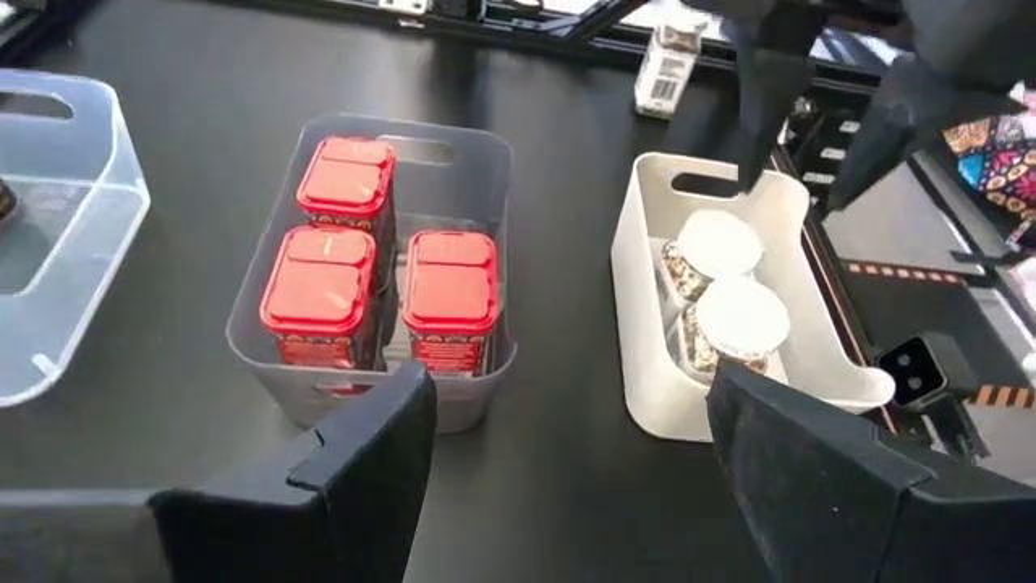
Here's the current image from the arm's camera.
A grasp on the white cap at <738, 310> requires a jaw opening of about 4.5 centimeters.
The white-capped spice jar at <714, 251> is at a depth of 30.0 centimeters.
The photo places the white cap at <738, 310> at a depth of 27.2 centimeters.
